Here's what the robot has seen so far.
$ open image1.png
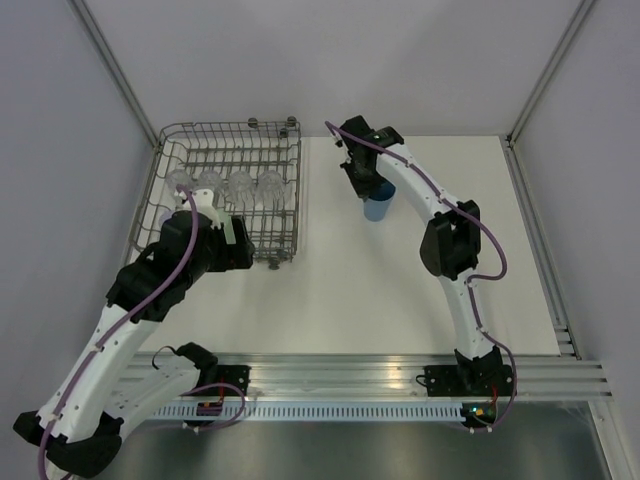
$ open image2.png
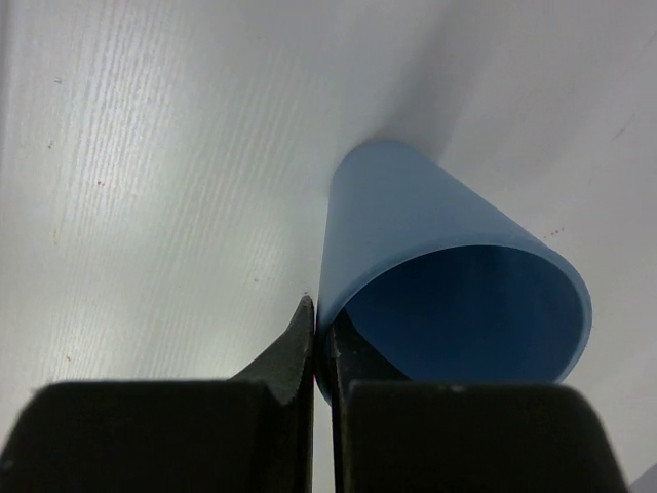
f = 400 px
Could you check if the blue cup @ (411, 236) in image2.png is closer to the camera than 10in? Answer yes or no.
Yes
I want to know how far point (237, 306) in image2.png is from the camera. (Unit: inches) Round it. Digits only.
11
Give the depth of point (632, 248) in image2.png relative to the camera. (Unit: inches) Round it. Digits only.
11
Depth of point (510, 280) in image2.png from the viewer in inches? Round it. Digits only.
6
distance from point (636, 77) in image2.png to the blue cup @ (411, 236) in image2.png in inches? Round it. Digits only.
8
